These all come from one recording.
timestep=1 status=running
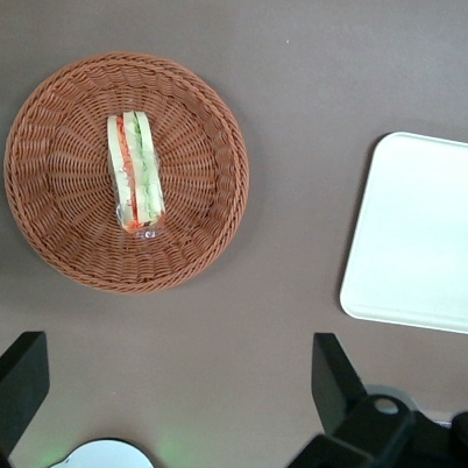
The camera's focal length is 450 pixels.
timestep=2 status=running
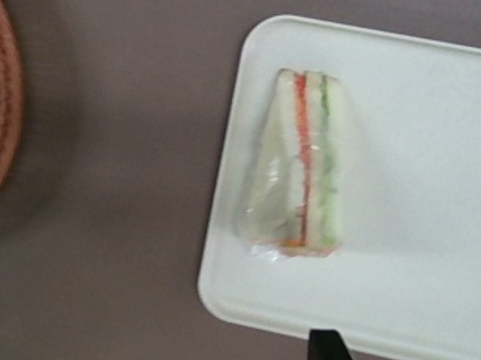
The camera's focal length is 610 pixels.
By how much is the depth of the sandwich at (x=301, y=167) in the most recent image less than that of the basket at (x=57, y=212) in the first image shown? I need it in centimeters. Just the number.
9
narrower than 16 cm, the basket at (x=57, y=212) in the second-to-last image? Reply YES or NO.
NO
